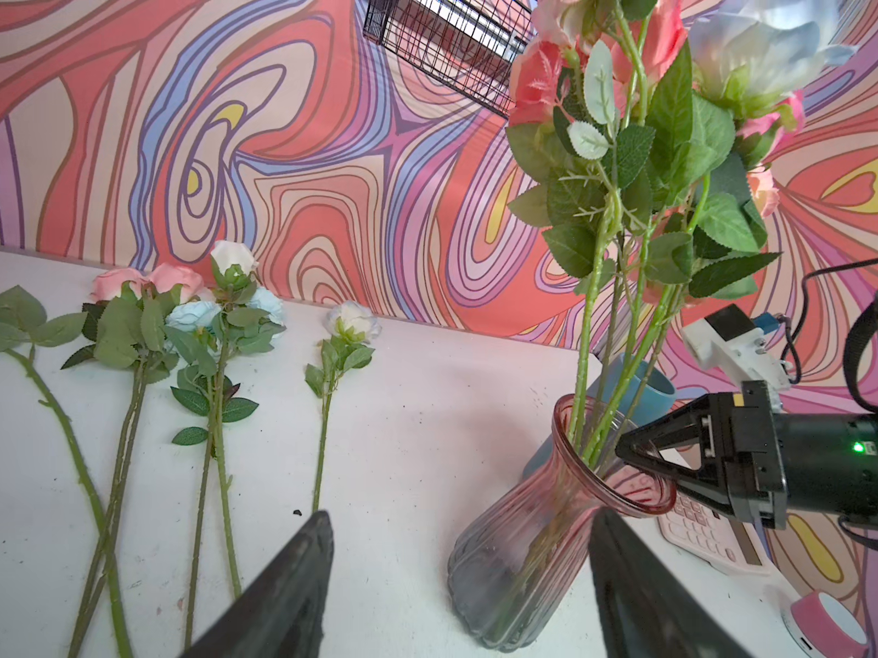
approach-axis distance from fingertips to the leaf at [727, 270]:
18.3 centimetres
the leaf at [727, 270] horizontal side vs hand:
right
